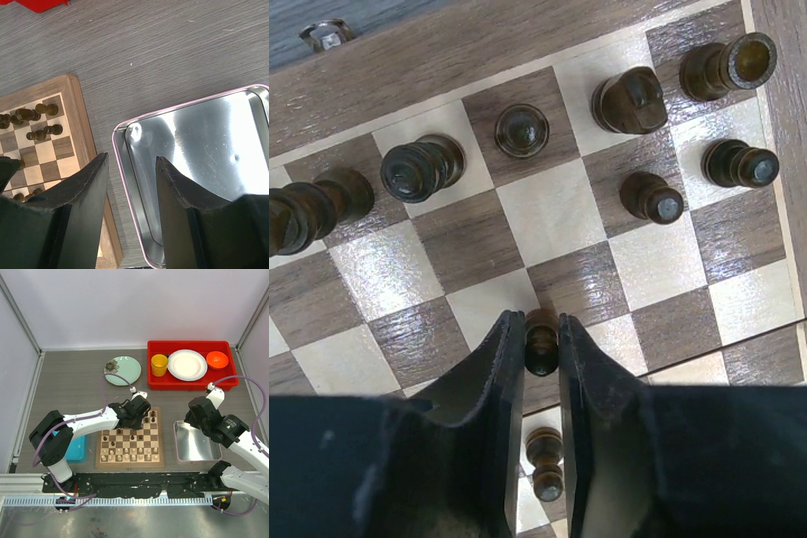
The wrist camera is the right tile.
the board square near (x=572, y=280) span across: 3.0 cm
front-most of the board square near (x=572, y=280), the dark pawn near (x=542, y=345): the dark pawn
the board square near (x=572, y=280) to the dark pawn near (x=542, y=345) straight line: 3.2 cm
